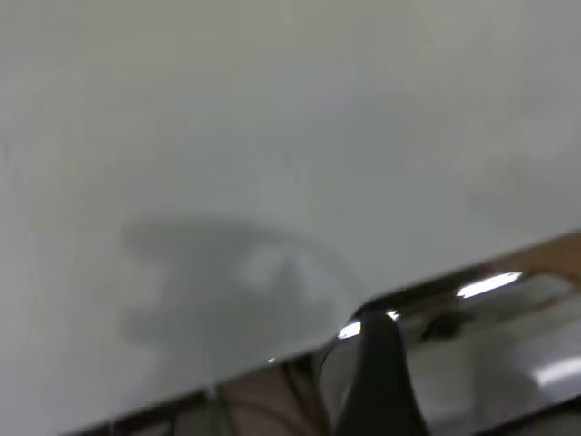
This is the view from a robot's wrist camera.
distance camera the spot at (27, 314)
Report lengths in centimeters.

About 42.4 centimeters

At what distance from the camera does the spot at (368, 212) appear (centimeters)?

About 46.1 centimeters

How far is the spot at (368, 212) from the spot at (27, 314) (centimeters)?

About 27.6 centimeters

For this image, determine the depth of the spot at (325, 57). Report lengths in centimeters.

About 45.2 centimeters

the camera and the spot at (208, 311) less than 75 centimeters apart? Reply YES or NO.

YES

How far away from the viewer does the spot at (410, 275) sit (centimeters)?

About 46.7 centimeters

